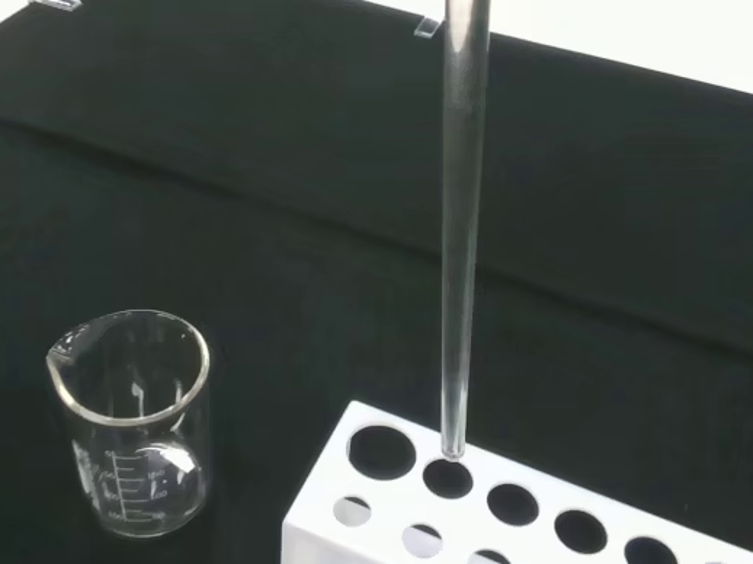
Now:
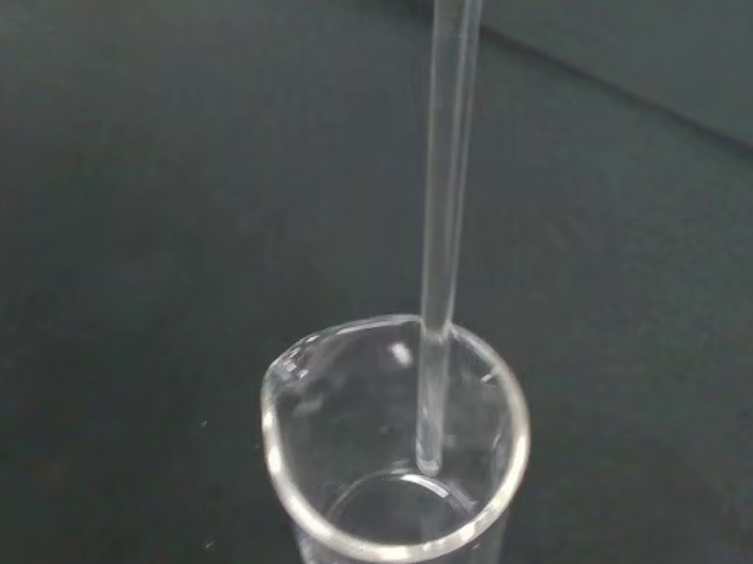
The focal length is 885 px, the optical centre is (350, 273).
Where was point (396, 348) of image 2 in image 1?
[127, 333]
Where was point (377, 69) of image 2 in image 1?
[93, 196]
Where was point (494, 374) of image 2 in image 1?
[188, 332]
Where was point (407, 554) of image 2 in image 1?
[148, 418]
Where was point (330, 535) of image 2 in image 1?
[103, 418]
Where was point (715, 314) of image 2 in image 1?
[334, 317]
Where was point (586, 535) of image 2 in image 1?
[268, 451]
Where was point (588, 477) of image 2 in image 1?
[266, 419]
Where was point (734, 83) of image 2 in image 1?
[335, 185]
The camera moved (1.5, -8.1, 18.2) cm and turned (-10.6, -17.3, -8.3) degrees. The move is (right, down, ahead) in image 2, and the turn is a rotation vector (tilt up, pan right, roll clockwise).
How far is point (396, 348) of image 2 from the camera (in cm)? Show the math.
Match in image 1: (127, 333)
Lens distortion: small
With the camera's turn undone = (127, 333) rotated by (10.6, 17.3, 8.3) degrees = (404, 156)
Shift in y = 156 - 348 = -192 px
Pixels from centre = 156 - 273 = -117 px
Depth = (focal length × move down - pixels from centre × move ahead) / shift = (885 × (-8.1) - (-117) × 18.2) / (-192) = (-7168.5 - (-2129.4)) / (-192) = -5039.1 / (-192) = 26.2 cm
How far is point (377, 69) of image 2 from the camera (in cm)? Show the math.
Match in image 1: (93, 196)
Lens distortion: small
With the camera's turn undone = (93, 196) rotated by (10.6, 17.3, 8.3) degrees = (388, 15)
Shift in y = 15 - 69 = -54 px
Pixels from centre = 15 - 273 = -258 px
Depth = (focal length × move down - pixels from centre × move ahead) / shift = (885 × (-8.1) - (-258) × 18.2) / (-54) = (-7168.5 - (-4695.6)) / (-54) = -2472.9 / (-54) = 45.8 cm
